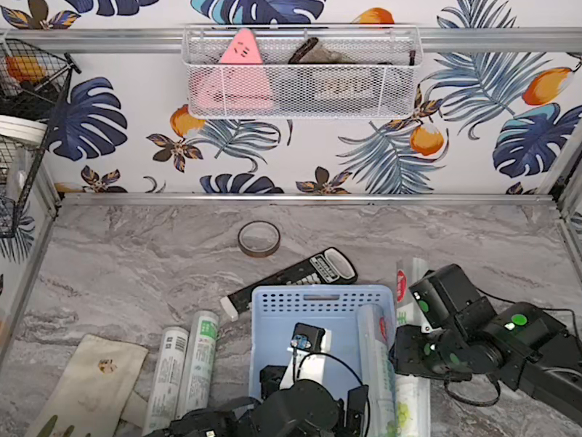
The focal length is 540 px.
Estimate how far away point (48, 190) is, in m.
1.219
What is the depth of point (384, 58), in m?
0.950
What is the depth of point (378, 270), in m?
1.116
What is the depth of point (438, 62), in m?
1.021
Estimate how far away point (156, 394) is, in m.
0.894
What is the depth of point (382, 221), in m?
1.203
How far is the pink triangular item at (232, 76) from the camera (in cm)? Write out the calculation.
Physical size ≈ 12.2 cm
Edge pixels: (232, 38), (232, 113)
Apparent size = 113 - 38 = 75 px
Distance = focal length * physical size / apparent size = 540 * 12.2 / 75 = 87.8 cm
